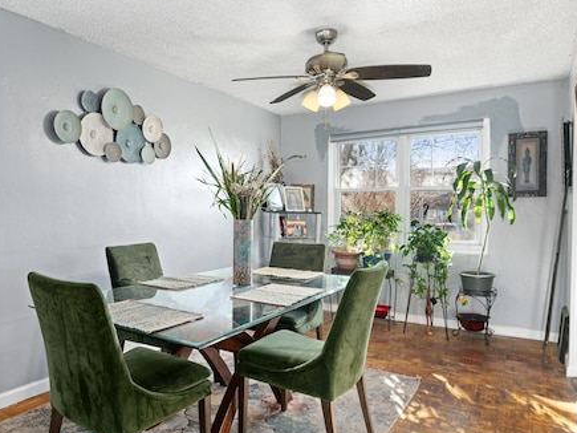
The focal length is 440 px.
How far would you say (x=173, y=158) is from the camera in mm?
3593

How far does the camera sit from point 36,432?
2090mm

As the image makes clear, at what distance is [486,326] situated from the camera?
405 centimetres

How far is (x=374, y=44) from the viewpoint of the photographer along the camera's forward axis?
3.06 m

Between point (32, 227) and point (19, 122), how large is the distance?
63cm

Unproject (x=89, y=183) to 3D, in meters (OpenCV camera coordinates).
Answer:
(-1.37, -0.22, 2.87)

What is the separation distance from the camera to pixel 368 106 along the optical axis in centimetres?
481

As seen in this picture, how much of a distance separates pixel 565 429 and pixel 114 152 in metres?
3.17

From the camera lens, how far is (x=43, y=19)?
8.24ft

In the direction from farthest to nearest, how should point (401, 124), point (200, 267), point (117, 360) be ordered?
1. point (401, 124)
2. point (200, 267)
3. point (117, 360)

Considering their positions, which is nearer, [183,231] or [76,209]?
[76,209]

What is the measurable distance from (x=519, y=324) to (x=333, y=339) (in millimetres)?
3077

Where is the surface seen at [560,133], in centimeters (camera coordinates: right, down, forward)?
(232, -71, 407)

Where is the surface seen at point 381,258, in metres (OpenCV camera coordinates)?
(0.87, 0.40, 4.32)

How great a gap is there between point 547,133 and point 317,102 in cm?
246

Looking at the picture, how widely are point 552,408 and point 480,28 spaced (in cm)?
232

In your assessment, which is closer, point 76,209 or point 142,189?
point 76,209

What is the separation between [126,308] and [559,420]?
2.40 metres

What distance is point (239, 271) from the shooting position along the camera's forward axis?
7.97 feet

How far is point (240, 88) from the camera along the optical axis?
4093 mm

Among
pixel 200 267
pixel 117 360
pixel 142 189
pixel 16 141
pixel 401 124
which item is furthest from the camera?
pixel 401 124

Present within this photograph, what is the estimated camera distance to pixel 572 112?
11.5ft

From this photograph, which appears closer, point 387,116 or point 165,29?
point 165,29
